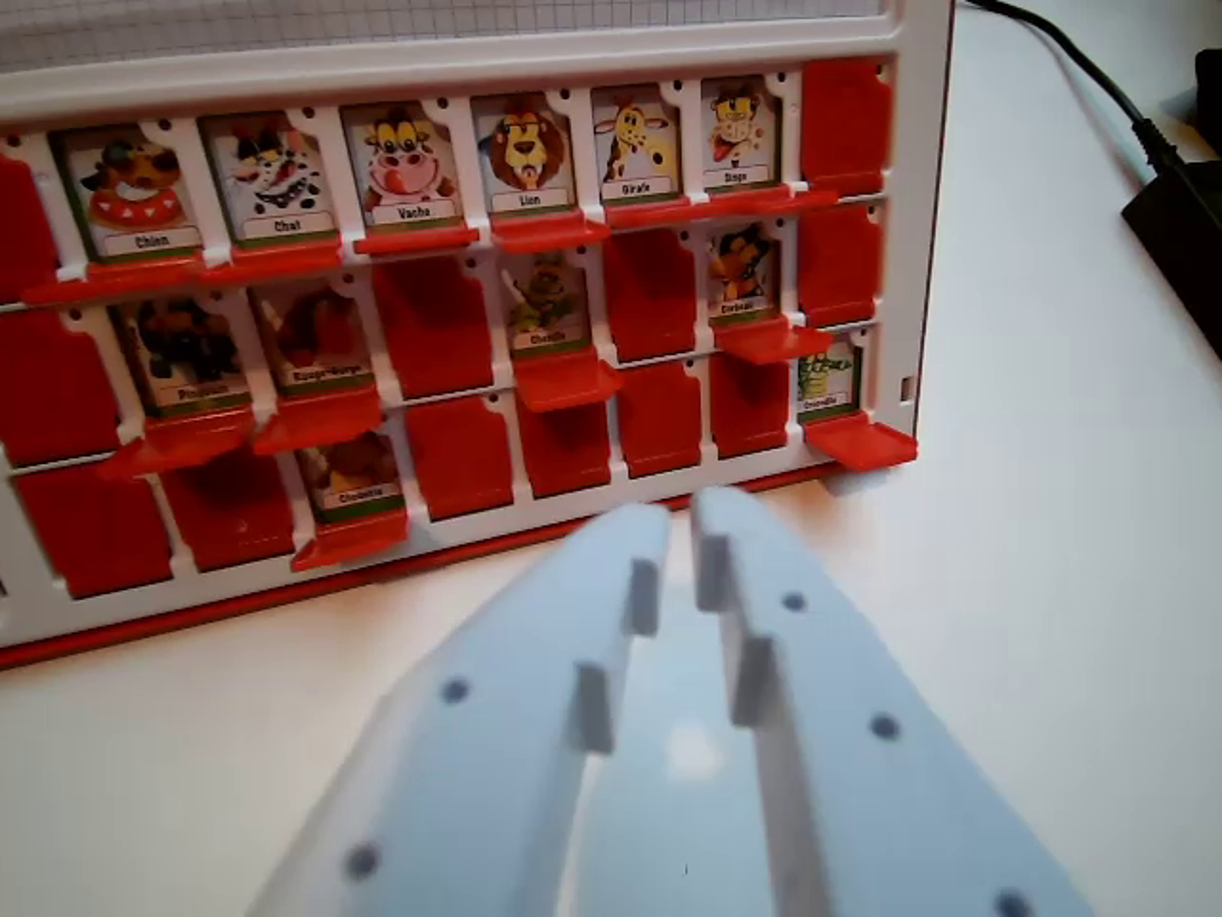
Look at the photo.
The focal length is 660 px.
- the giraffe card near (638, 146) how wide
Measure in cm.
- Probably around 2.4 centimeters.
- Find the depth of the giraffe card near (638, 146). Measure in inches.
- 7.3 inches, roughly.
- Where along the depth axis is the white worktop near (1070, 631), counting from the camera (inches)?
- The depth is 8.9 inches.
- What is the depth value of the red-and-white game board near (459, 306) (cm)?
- 18.1 centimeters.
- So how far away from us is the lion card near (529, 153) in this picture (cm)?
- The lion card near (529, 153) sits about 17.8 centimeters away.
